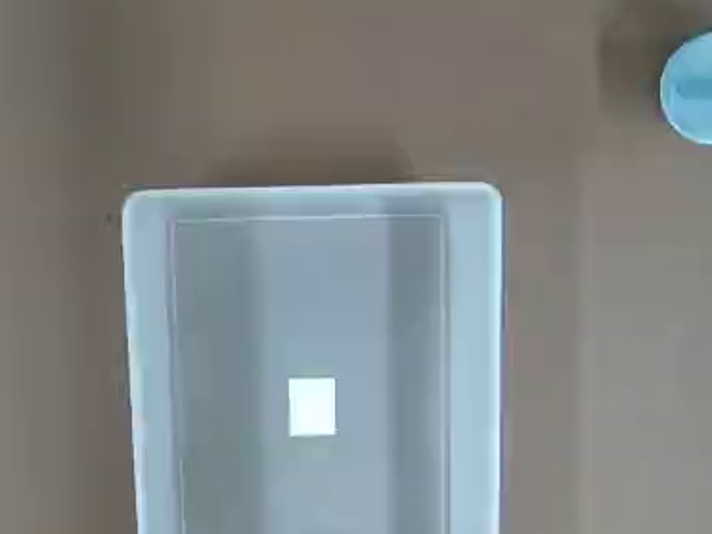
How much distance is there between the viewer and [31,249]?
548 mm

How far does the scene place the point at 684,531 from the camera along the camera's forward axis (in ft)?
1.972

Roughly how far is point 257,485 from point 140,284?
0.640 feet

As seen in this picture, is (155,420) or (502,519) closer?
(155,420)

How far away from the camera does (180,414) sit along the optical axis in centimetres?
56.3

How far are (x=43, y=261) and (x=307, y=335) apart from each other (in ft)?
0.694

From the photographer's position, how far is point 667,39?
1.916ft

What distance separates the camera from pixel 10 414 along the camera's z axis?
551mm

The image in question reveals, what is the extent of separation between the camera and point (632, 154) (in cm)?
58.5

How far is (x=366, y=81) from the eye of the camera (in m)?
0.566

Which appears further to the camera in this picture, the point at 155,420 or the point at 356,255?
the point at 356,255

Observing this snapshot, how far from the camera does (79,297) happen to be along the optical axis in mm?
553

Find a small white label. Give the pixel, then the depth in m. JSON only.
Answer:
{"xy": [312, 406], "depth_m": 0.571}

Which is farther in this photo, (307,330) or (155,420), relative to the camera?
(307,330)

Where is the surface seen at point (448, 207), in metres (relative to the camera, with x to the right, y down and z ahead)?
(0.068, -0.044, 0.571)

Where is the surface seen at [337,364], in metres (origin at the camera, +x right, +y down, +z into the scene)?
(-0.015, 0.076, 0.571)

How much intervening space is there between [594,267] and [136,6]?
396 millimetres

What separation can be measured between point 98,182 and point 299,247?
0.161 m
